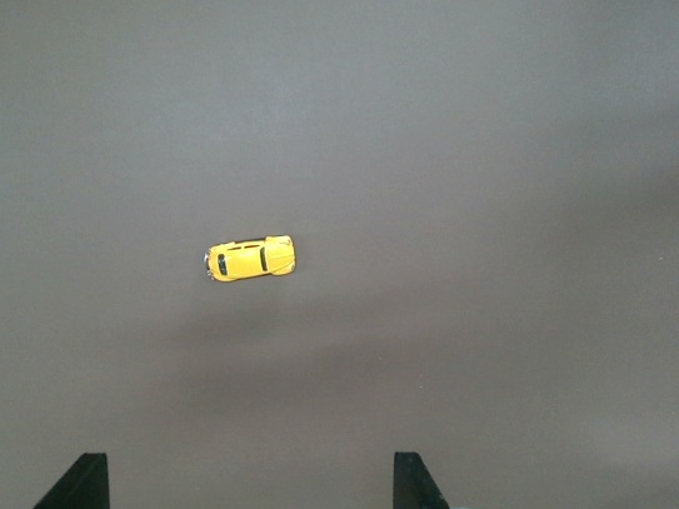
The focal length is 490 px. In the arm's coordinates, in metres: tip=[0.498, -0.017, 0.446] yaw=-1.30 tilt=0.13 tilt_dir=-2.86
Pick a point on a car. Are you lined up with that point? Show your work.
Car: pixel (269, 255)
Going straight down, the gripper lands at: (273, 252)
Offset right in the image ≈ -0.005 m
Offset up in the image ≈ -0.003 m
Image right, in the arm's axes = (cos(yaw), sin(yaw)) = (cos(-1.30), sin(-1.30)) = (0.267, -0.964)
Image up, in the arm's axes = (-sin(yaw), cos(yaw)) = (0.964, 0.267)
Move = offset right × image right + offset up × image up = -0.005 × (0.267, -0.964) + (-0.003) × (0.964, 0.267) = (-0.004, 0.004) m
Target = tip + move = (0.498, -0.017) + (-0.004, 0.004) = (0.494, -0.013) m
Length of the move = √((-0.004)² + 0.004²) = 0.006 m
Lined up (within 0.02 m)? 0.006 < 0.02, so yes
